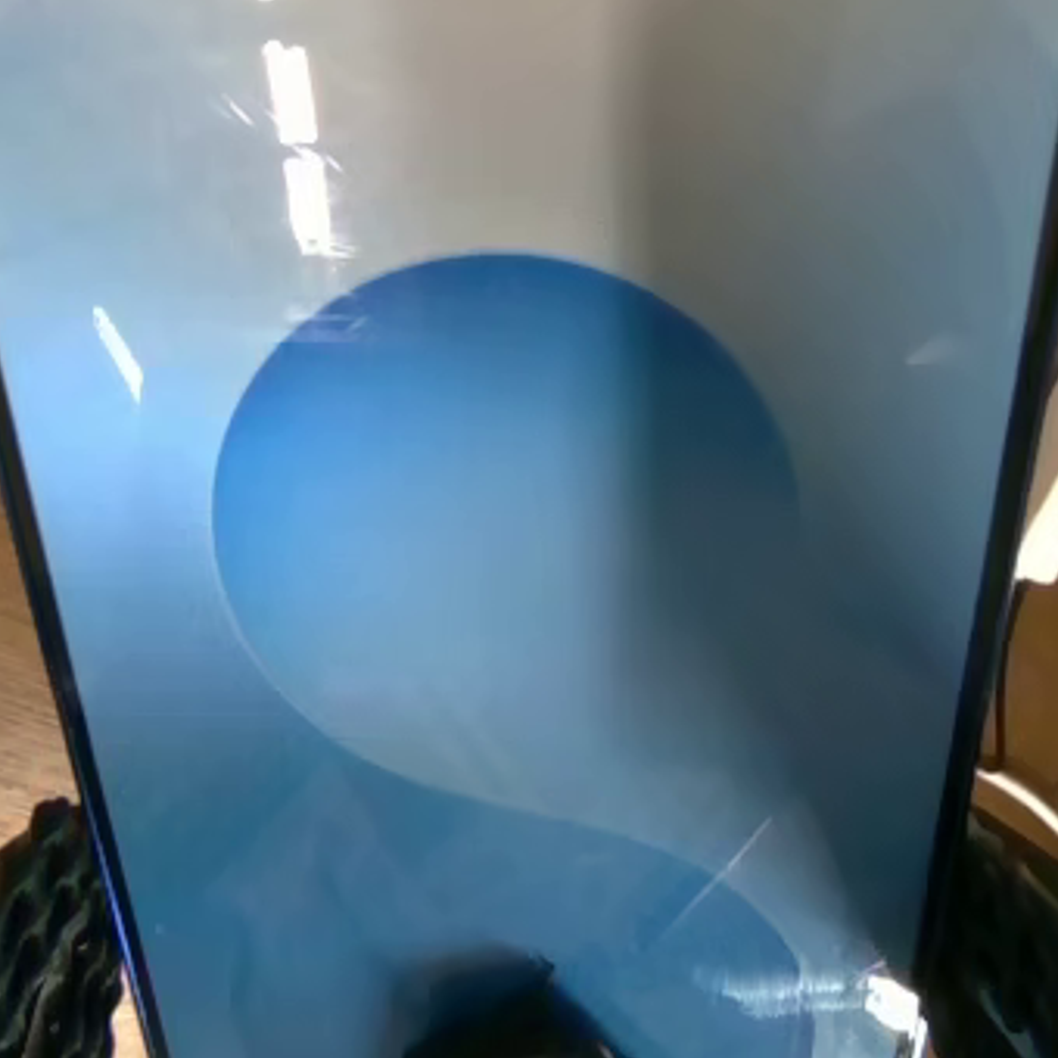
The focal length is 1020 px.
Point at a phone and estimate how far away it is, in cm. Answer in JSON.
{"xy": [511, 256], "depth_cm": 7.4}
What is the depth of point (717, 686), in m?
0.084
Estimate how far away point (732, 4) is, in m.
0.068
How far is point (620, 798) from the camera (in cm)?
8.7
